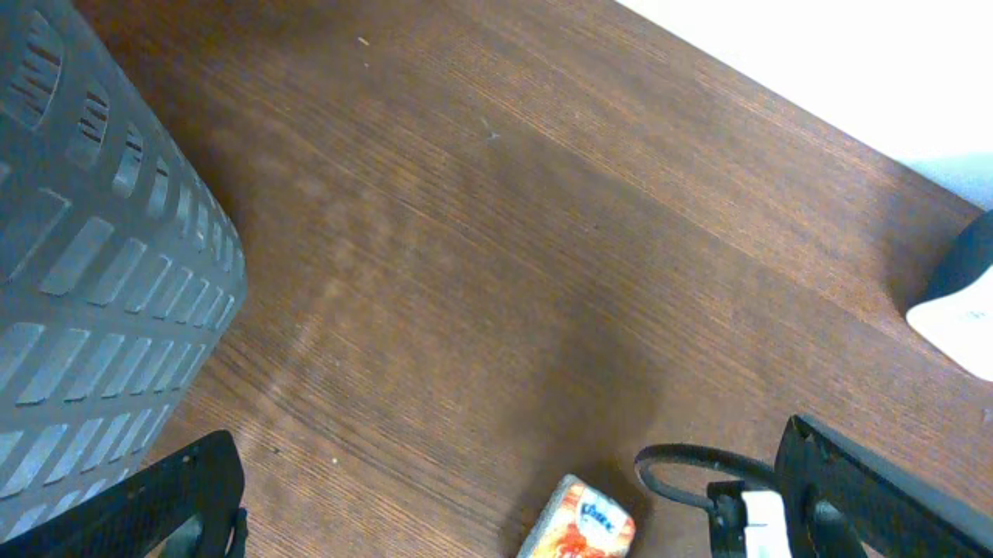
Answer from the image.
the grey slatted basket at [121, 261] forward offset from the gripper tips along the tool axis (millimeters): 94
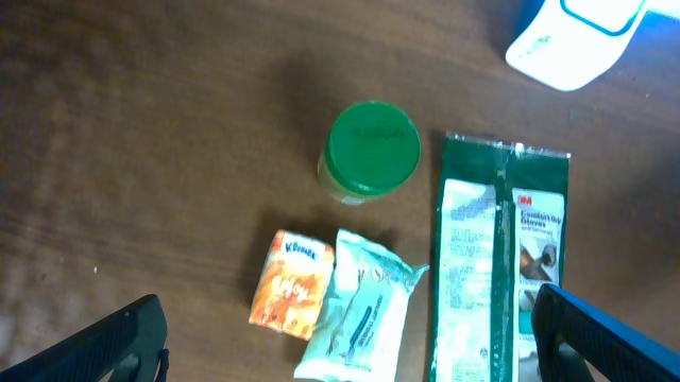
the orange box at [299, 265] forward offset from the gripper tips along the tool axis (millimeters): 151
